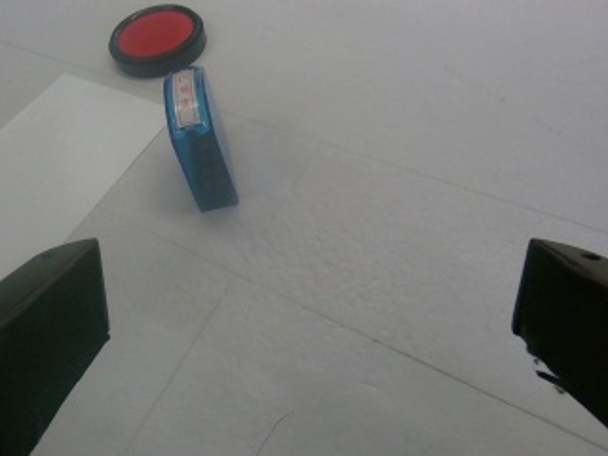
The point at column 228, row 88 appears at a camera distance of 27 centimetres.
The point at column 398, row 333 appears at a camera distance of 18 centimetres.
The point at column 228, row 130 appears at a camera distance of 25 centimetres.
The point at column 40, row 356 appears at a camera distance of 6 centimetres.
The point at column 179, row 382 appears at a camera distance of 17 centimetres.
The point at column 92, row 396 appears at a camera distance of 17 centimetres.
Looking through the camera, the point at column 603, row 388 is about 8 centimetres away.
The point at column 40, row 356 and the point at column 179, row 382 sit about 12 centimetres from each other.
